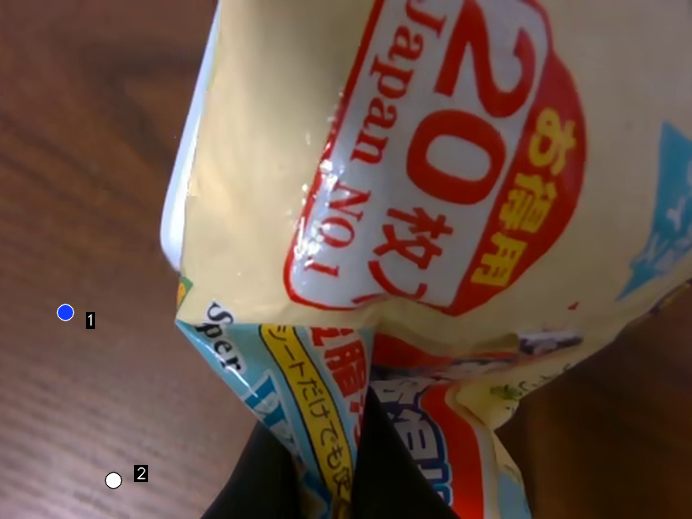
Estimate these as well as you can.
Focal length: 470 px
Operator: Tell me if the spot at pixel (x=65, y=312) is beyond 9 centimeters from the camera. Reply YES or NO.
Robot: YES
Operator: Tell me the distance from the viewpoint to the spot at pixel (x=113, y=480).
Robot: 17.0 centimeters
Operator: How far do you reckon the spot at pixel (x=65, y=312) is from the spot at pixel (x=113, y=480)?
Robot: 6.6 centimeters
